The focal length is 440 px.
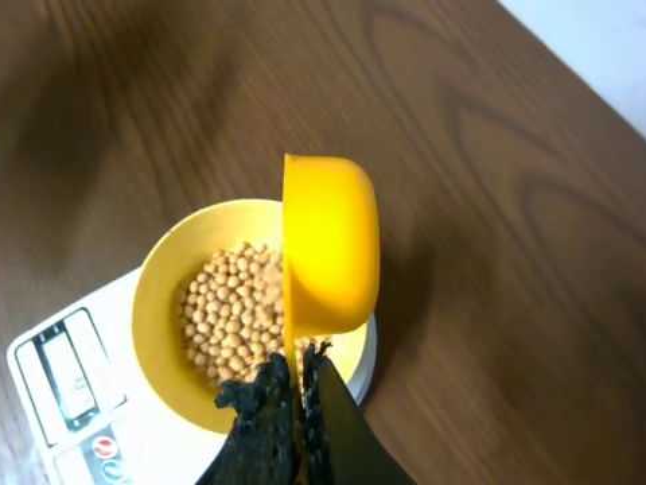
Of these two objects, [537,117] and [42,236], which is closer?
[42,236]

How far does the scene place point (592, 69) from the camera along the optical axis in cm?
36.5

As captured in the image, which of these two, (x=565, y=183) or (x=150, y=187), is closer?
(x=150, y=187)

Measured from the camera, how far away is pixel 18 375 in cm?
25.8

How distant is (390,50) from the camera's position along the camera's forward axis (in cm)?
37.7

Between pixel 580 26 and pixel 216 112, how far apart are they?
0.957 feet

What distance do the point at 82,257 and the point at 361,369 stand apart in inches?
8.25

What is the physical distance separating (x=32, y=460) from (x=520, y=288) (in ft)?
1.113

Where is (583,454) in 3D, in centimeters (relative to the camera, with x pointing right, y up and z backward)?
(16.1, -13.2, -28.5)

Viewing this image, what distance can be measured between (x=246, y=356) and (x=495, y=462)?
170mm

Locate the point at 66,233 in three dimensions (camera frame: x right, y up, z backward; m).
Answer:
(-0.189, 0.006, -0.305)

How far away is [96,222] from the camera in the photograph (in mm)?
309

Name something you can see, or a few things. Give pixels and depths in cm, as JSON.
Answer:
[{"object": "pale yellow-green bowl", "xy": [162, 324], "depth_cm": 23.1}, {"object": "bright yellow scoop", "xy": [331, 243], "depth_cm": 11.1}, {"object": "white scale", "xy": [59, 391], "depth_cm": 25.5}, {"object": "white wall", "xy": [638, 68], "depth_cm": 33.7}]

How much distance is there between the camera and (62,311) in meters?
0.269

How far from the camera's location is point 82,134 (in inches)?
13.09

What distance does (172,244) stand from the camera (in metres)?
0.229

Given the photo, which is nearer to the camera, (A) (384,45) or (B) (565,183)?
(B) (565,183)

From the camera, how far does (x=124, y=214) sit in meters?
0.313
